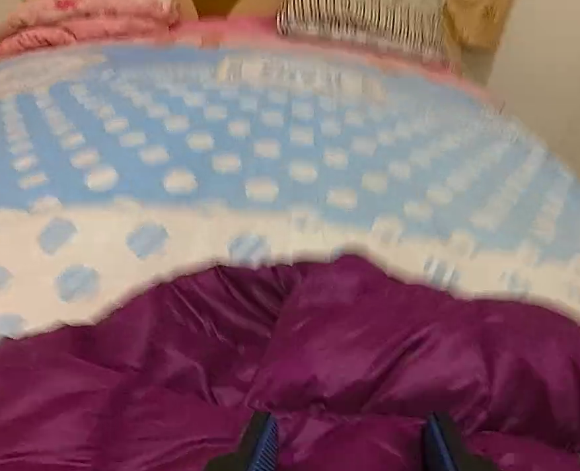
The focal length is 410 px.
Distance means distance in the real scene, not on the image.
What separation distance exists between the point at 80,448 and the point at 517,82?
188.3cm

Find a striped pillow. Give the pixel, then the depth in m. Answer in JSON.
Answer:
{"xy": [359, 10], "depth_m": 1.143}

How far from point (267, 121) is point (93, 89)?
0.288m

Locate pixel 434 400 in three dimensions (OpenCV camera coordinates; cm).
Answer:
(4.9, 5.6, 12.4)

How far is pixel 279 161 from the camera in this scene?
14.78 inches

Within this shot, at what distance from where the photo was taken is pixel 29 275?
0.217 m

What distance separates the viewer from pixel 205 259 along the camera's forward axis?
0.246m

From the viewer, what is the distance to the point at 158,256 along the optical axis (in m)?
0.245

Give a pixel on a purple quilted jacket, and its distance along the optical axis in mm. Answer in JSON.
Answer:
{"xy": [114, 423], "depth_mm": 122}

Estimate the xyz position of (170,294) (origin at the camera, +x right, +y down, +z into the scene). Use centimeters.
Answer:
(-5.7, 2.6, 18.4)

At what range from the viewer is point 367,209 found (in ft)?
1.075

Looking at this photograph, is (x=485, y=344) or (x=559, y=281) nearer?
(x=485, y=344)

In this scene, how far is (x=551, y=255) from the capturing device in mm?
327

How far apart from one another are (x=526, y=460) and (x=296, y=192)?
0.265 m

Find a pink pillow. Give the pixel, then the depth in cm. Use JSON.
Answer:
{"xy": [94, 10], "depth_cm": 90.6}

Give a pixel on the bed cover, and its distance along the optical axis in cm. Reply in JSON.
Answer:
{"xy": [213, 159], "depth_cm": 36.2}

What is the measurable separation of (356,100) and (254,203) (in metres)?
0.369

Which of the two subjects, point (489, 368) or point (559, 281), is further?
point (559, 281)

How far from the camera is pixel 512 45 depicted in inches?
54.93

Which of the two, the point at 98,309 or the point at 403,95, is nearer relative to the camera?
the point at 98,309

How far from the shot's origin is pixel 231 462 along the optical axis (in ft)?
0.266
